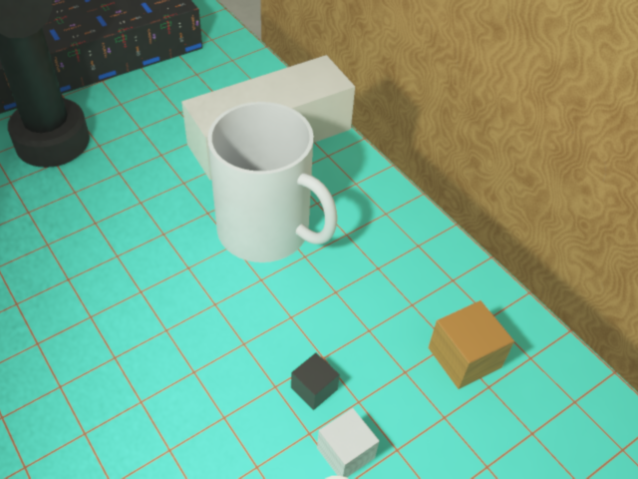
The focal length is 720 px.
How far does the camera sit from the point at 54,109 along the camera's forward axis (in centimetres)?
67.1

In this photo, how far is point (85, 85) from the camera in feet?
2.56

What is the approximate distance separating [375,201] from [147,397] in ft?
0.92

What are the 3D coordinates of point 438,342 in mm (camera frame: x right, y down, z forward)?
(93, 81, 571)

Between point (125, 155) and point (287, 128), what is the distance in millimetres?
194

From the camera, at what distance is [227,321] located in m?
0.60

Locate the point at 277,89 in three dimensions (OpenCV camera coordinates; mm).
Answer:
(-40, -146, 704)

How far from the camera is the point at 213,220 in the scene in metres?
0.67

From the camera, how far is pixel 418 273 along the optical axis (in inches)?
25.17

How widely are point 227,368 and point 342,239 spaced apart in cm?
16.4

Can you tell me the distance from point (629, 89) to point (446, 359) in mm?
355

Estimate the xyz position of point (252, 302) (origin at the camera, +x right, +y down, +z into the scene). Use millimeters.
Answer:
(-56, 54, 612)

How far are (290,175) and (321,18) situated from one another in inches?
25.21

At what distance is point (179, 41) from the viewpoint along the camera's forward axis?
80.7 cm

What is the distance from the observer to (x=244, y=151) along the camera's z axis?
0.64 meters

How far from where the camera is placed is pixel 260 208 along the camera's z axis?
584 millimetres

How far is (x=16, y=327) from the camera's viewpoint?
1.921 feet
